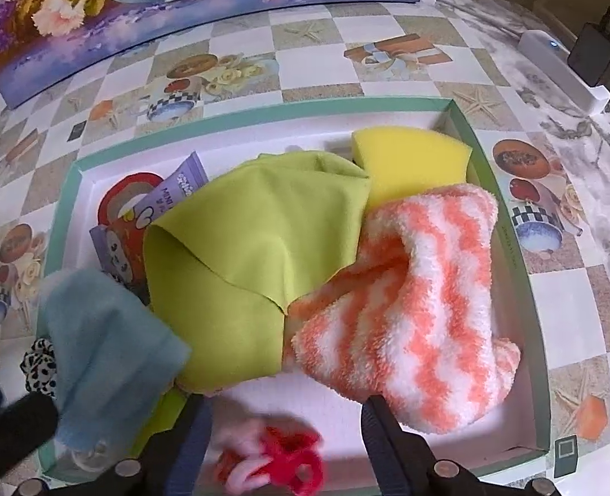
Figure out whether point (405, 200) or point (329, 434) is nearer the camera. point (405, 200)
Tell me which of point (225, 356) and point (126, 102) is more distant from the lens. point (126, 102)
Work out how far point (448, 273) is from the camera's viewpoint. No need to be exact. 4 inches
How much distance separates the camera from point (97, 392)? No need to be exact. 4 inches
